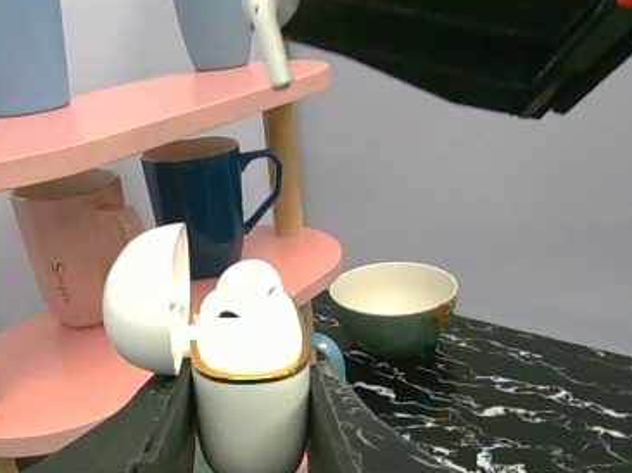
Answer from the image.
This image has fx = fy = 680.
1. Please tell me the depth of the spot at <135, 109> as seen from the camera. Measure in millimeters.
I'd say 451 millimetres.
2. Quick one: how much further out is the spot at <499, 133> than the spot at <508, 56> in millimeters?
Close to 683 millimetres.
3. Distance of the spot at <201, 428> from the lens in millimeters?
122 millimetres or so.
4. Along the camera's optical axis, how much farther is the spot at <130, 233> than the spot at <285, 301> in millimeters?
348 millimetres, approximately.
5. Tell me the distance between the camera and the spot at <484, 170>. Measure in millimeters.
Close to 904 millimetres.
6. Distance of the spot at <285, 301> relative to the spot at <484, 170> in millimeters?
Looks like 810 millimetres.
